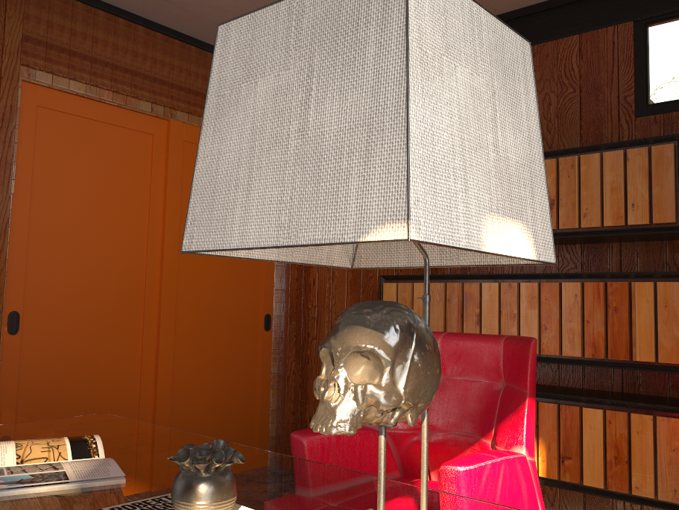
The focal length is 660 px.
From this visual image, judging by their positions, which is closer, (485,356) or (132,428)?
(132,428)

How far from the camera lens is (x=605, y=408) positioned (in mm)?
2713

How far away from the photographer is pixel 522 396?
1.97 meters

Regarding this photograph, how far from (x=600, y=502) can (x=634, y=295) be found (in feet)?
3.27

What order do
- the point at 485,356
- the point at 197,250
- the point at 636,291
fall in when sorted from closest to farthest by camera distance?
the point at 197,250, the point at 485,356, the point at 636,291

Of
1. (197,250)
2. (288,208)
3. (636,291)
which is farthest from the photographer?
(636,291)

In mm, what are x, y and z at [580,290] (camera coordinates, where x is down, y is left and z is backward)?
(148, -1008, -2785)

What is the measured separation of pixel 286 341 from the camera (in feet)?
14.1

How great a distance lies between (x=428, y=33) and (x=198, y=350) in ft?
11.3

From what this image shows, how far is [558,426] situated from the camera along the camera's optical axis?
9.28ft

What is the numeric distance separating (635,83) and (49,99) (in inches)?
109

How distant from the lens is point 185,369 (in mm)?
3780

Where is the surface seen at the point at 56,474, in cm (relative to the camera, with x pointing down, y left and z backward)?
(48, 62, -144)

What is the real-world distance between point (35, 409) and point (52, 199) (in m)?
1.01

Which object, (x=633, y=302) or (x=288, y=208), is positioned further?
(x=633, y=302)

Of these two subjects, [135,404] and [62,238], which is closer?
[62,238]

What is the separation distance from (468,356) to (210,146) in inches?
66.7

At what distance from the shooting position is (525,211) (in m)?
0.75

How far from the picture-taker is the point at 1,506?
1.27 metres

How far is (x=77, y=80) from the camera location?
3.29 m

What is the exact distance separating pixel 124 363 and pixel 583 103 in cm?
267

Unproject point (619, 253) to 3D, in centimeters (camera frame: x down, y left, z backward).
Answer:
(-1, -126, -300)

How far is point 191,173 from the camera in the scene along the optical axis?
12.6ft
